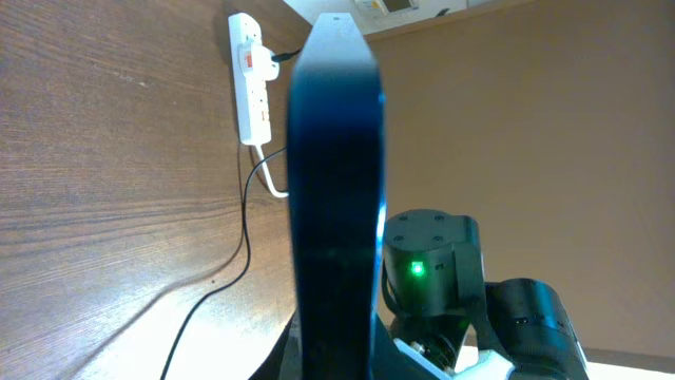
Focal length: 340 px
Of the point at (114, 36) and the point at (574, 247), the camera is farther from the point at (574, 247).
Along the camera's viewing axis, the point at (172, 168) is 16.5in out.
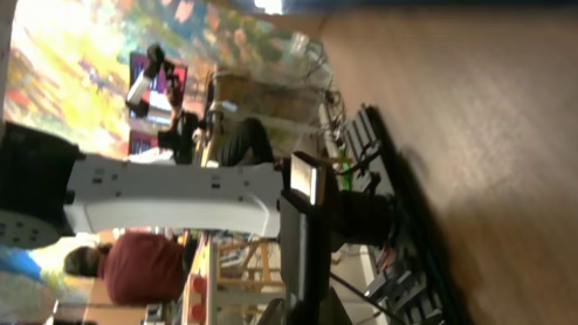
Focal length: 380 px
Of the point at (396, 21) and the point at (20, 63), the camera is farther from the point at (20, 63).
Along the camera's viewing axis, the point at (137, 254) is 87.6in out.
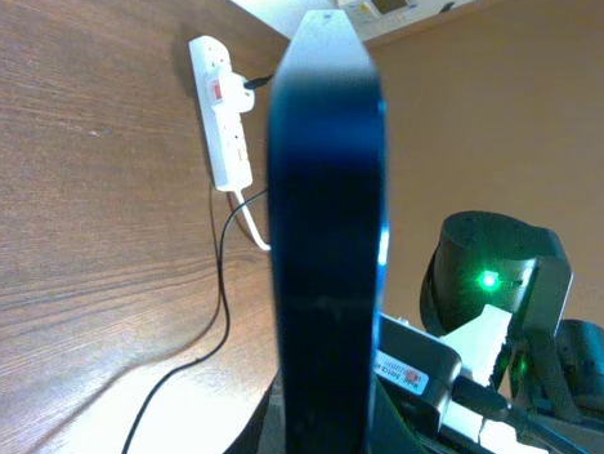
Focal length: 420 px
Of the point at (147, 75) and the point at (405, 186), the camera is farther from the point at (405, 186).
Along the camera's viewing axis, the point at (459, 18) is 32.7in out.
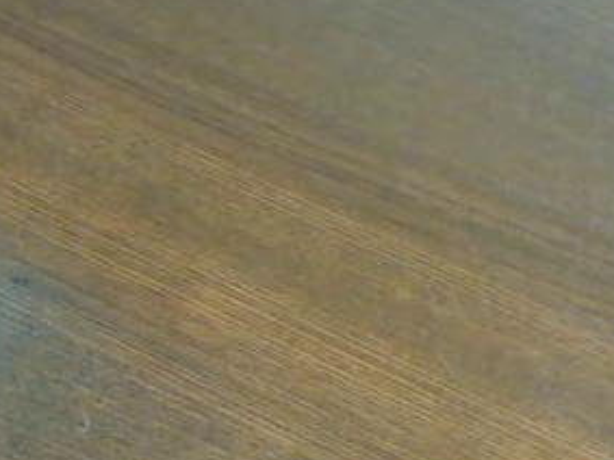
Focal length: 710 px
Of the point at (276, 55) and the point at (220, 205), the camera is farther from the point at (276, 55).
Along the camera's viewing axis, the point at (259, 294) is 9.4in out.
